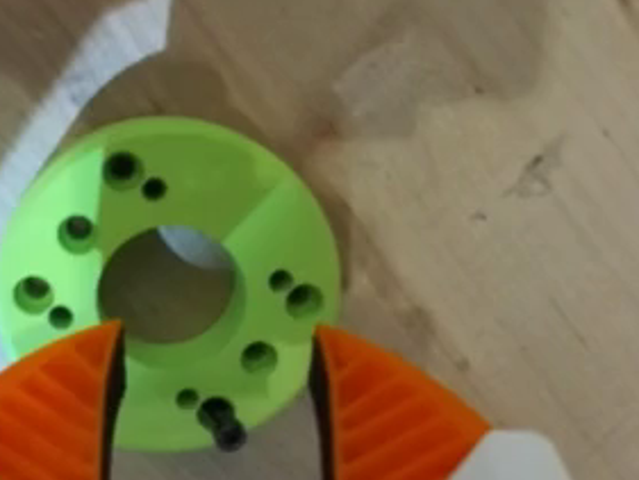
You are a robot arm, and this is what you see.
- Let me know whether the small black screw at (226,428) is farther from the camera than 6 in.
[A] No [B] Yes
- [B]
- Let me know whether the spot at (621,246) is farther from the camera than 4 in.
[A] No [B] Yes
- [B]
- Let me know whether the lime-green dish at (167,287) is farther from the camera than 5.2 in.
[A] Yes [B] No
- [A]
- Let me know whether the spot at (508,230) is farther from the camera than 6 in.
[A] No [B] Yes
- [B]
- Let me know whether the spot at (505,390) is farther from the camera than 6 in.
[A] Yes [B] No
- [A]
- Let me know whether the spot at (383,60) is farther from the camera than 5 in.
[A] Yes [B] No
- [A]
